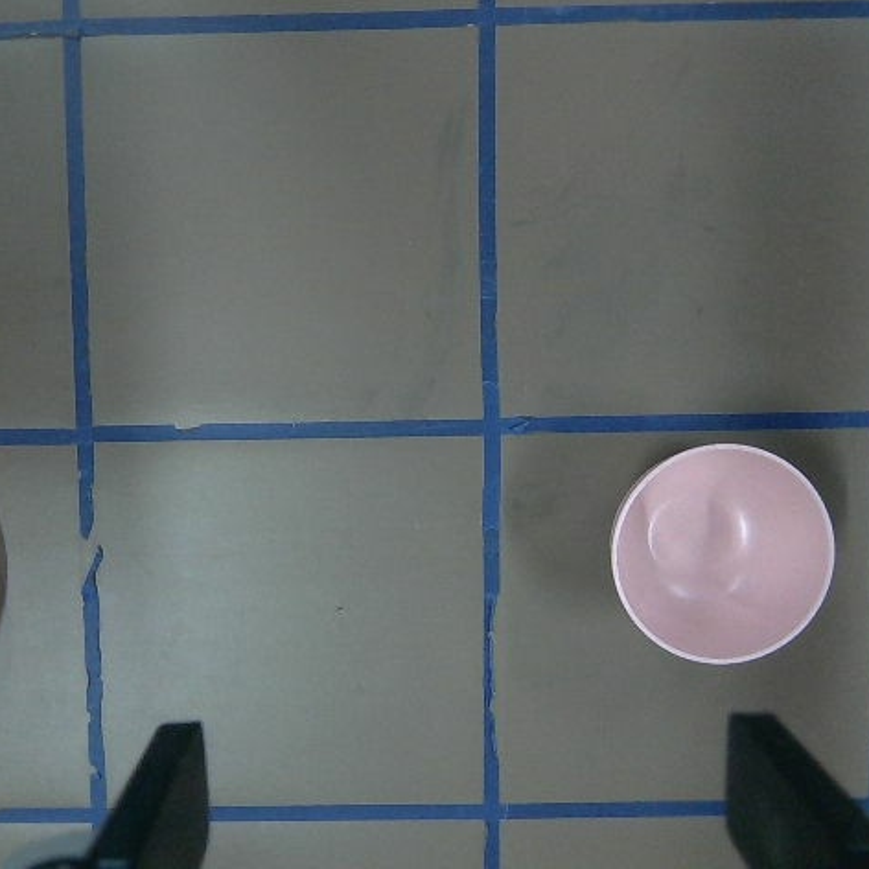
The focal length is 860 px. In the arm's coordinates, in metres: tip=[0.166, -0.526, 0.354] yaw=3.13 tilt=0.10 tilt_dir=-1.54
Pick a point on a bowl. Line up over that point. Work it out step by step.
Bowl: pixel (722, 542)
Going straight down, the gripper lands at: (427, 522)
Error right in the picture ≈ 0.176 m
Error up in the picture ≈ -0.016 m
Picture right, in the arm's axes = (cos(yaw), sin(yaw)) = (cos(3.13), sin(3.13)) = (-1.000, 0.012)
Picture up, in the arm's axes = (-sin(yaw), cos(yaw)) = (-0.012, -1.000)
Move = error right · picture right + error up · picture up = 0.176 · (-1.000, 0.012) + (-0.016) · (-0.012, -1.000) = (-0.176, 0.018) m
New position = tip + move = (0.166, -0.526) + (-0.176, 0.018) = (-0.010, -0.508) m
Distance to move = √((-0.176)² + 0.018²) = 0.177 m
Lined up before the move (within 0.02 m)? 0.177 ≥ 0.02, so no
